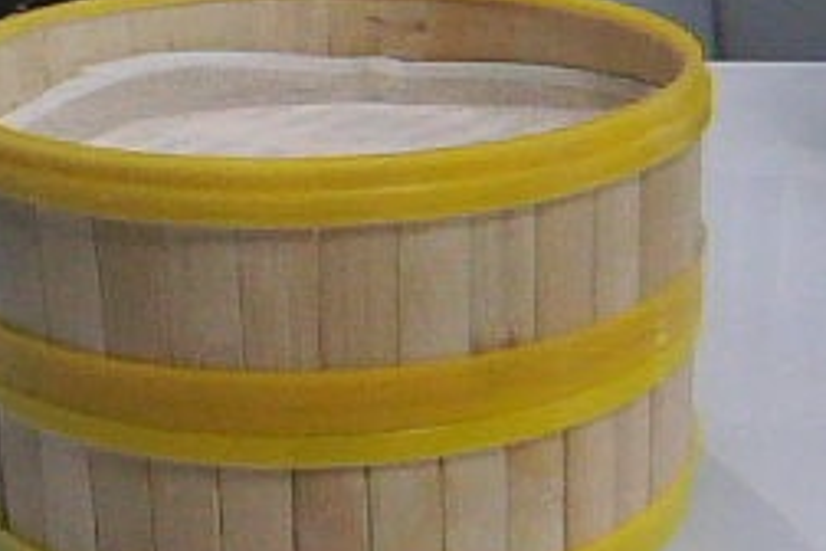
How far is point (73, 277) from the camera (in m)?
0.378
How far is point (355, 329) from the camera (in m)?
0.371
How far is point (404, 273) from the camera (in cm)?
36.9
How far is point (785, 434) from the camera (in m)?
0.520
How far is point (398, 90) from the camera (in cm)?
55.4
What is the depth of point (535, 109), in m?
0.531
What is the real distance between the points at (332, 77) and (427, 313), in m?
0.208
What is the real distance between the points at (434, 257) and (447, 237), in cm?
0.6
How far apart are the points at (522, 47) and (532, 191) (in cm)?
17.8
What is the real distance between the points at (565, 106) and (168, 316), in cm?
19.8
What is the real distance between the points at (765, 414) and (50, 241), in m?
0.255
